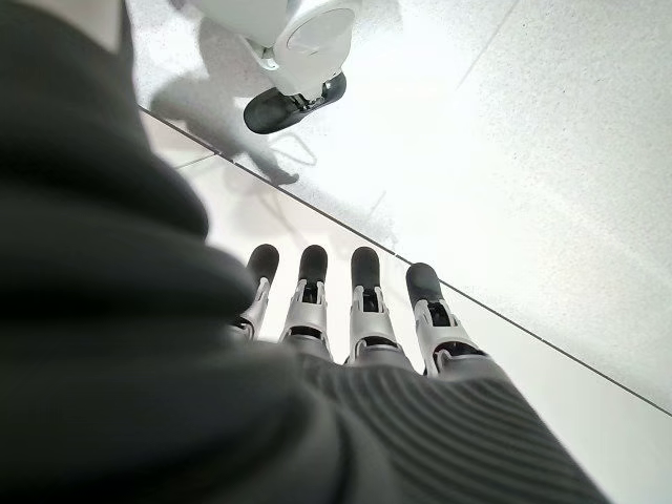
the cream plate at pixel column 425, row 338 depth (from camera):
not visible
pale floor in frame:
true
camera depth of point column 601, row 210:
63 cm
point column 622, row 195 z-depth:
62 cm
